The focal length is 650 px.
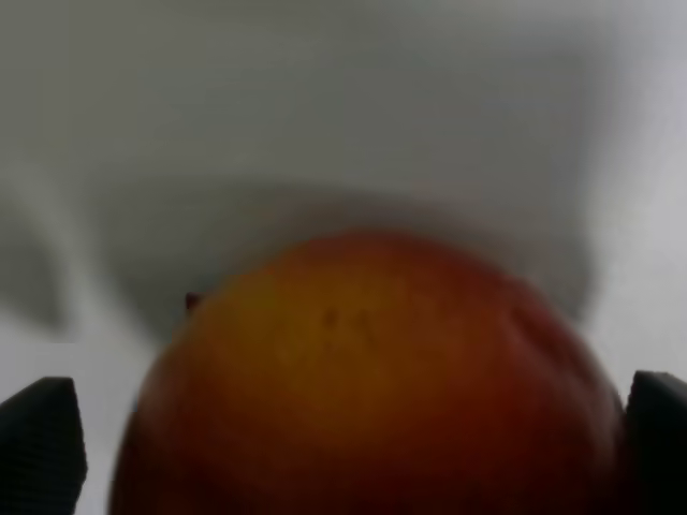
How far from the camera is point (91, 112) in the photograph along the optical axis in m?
0.121

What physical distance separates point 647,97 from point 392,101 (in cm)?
4.5

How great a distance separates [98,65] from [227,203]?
0.033m

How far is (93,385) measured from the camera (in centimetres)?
15.2

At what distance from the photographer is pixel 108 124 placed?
122 mm

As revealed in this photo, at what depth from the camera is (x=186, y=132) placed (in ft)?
0.401

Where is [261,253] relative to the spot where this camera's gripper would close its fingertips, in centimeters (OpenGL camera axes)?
(-2.0, 3.1, -1.4)

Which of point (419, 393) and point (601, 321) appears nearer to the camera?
point (419, 393)

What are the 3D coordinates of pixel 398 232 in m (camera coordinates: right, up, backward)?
(0.011, 0.005, -0.131)

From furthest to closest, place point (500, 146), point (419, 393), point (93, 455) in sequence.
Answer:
point (93, 455) → point (500, 146) → point (419, 393)

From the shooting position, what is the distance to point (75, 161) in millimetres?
125

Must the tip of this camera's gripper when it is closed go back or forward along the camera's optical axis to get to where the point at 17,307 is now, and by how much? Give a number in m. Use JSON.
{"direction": "forward", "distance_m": 0.022}

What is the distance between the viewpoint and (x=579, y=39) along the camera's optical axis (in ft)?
0.372

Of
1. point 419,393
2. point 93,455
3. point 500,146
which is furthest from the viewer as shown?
point 93,455

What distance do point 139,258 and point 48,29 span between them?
1.80 inches

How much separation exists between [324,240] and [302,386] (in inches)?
1.34

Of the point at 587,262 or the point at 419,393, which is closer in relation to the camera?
the point at 419,393

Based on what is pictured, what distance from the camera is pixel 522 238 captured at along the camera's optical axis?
0.433 feet

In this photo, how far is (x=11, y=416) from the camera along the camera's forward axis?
9.8 centimetres

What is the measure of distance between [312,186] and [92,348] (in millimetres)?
64

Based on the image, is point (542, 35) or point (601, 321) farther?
point (601, 321)

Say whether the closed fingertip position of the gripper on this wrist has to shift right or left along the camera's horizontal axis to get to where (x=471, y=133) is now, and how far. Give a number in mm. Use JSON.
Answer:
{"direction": "right", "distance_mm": 21}

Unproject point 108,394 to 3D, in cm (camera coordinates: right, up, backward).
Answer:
(-5.5, -3.2, -15.4)

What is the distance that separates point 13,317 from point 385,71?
95mm

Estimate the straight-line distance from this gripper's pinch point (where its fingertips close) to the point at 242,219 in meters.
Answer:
0.045

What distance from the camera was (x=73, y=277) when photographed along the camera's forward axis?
0.453ft

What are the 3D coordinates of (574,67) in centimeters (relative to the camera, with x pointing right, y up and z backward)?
(4.0, 3.3, -11.5)
